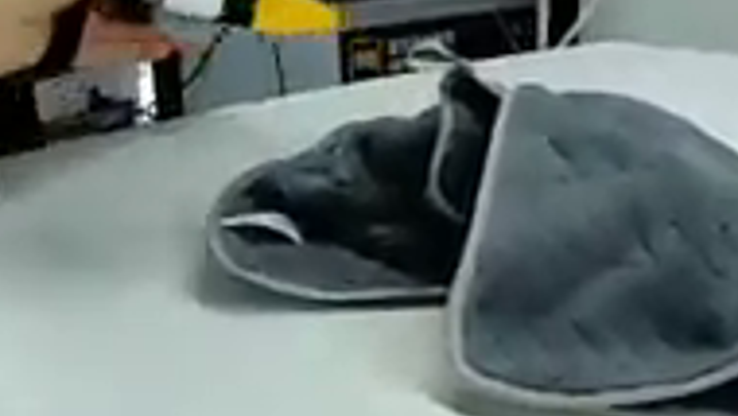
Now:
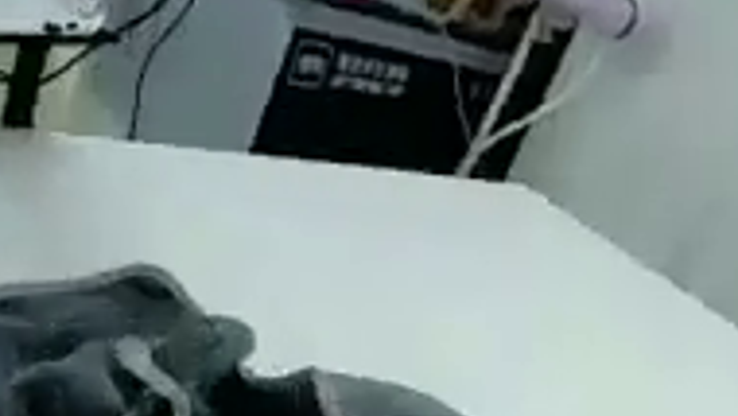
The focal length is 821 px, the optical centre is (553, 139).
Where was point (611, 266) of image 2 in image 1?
[710, 56]
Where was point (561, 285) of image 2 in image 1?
[679, 73]
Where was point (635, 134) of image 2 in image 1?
[673, 4]
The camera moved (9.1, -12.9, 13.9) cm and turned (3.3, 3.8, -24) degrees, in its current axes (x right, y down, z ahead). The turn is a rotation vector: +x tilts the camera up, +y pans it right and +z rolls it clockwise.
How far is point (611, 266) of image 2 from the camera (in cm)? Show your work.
Same point in image 1: (710, 56)
Lens distortion: small
Corrected for the turn = (710, 56) rotated by (-3.3, -3.8, 24) degrees = (666, 162)
Parallax in y = 162 - 266 = -104 px
Pixels from centre = 162 - 139 = 23 px
Depth = (focal length * move down - pixels from centre * move ahead) / parallax = (821 * (-12.9) - 23 * 13.9) / (-104) = (-10590.9 - 319.7) / (-104) = -10910.6 / (-104) = 104.9 cm
